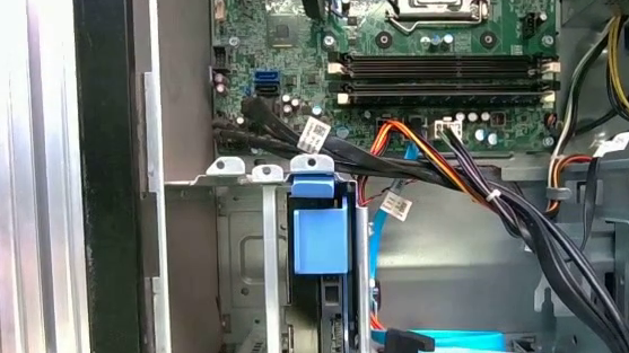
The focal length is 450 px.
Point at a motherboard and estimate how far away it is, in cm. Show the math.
Position in the image: (357, 29)
Endpoints: (213, 43), (556, 43)
Size in the image = 556 − 213 = 343 px
True size ≈ 24.4 cm
Depth = focal length × true size ÷ size in the image = 450 × 24.4 ÷ 343 = 32.0 cm
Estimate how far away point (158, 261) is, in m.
0.168
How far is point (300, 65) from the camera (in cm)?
31.4
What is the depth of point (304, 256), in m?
0.181
